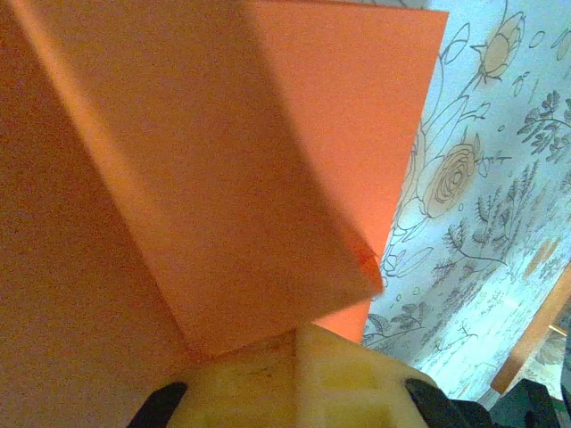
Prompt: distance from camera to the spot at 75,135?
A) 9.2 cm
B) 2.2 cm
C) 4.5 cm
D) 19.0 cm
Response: C) 4.5 cm

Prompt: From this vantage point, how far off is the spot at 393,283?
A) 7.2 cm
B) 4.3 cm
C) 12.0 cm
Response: C) 12.0 cm

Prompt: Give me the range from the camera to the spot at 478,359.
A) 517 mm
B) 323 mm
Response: B) 323 mm

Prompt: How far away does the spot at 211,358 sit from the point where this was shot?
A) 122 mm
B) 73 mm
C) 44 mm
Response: B) 73 mm

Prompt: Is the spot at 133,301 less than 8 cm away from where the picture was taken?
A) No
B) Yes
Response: B) Yes

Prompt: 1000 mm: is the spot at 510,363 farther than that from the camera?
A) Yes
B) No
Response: B) No

